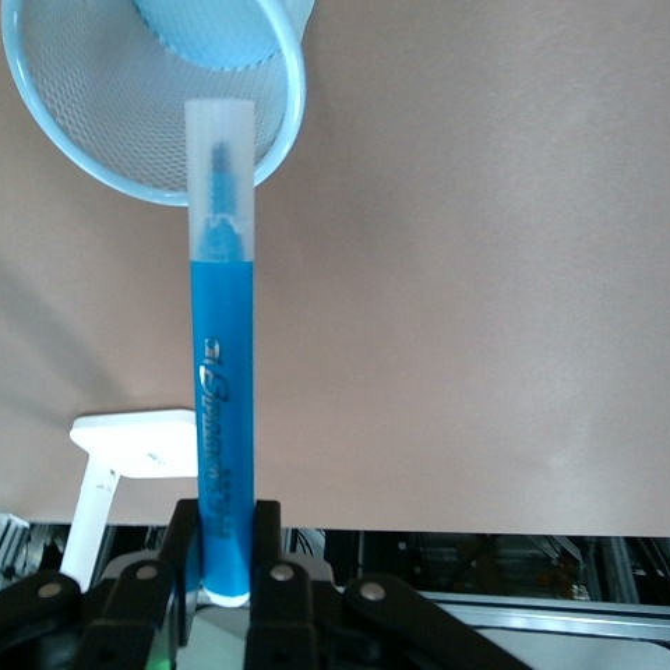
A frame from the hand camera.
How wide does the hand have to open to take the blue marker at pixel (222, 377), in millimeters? 14 mm
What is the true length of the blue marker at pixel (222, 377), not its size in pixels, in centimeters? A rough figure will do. 12 cm
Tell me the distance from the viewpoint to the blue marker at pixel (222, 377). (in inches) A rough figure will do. 5 in
